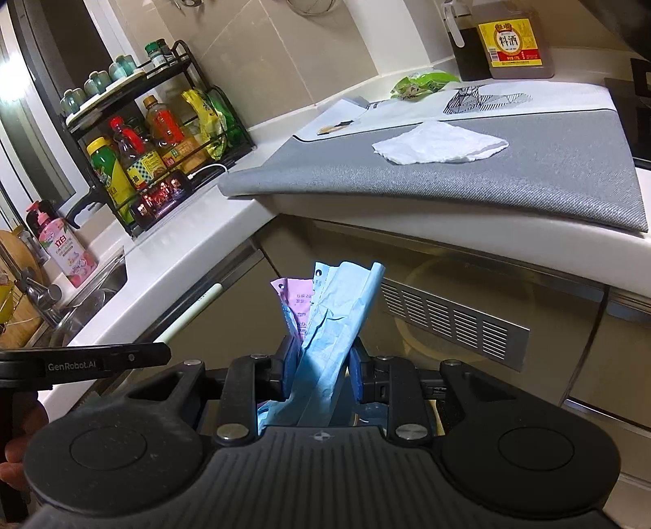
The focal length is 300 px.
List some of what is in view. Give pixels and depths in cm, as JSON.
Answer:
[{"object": "vented cabinet", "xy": [456, 322], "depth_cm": 32.3}, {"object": "white tissue", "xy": [440, 143], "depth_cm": 25.1}, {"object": "green wrapper", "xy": [423, 84], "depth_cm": 40.9}, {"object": "grey mat", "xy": [529, 175], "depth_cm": 15.6}]

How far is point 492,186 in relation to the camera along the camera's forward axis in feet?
0.53

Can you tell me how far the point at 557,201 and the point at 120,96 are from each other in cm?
91.5

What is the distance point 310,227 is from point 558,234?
1.110ft

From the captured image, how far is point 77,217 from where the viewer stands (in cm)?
68.8

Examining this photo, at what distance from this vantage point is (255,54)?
0.53 meters

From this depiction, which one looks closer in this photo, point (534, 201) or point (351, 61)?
point (534, 201)

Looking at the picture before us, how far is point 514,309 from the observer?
23.8 cm

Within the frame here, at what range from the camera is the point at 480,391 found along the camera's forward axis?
0.07m

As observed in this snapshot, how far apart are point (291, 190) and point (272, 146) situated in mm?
436

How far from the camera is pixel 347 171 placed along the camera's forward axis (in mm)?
257

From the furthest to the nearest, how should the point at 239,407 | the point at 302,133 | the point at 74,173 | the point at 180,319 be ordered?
1. the point at 74,173
2. the point at 302,133
3. the point at 180,319
4. the point at 239,407

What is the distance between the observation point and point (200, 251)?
372 mm

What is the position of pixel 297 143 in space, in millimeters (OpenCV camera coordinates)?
(-47, -228, 505)

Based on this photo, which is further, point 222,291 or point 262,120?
point 262,120

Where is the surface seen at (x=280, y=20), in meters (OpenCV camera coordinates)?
(-0.085, -0.497, 0.446)

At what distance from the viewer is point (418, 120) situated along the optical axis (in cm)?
35.5

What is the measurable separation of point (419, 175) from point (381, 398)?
163 mm
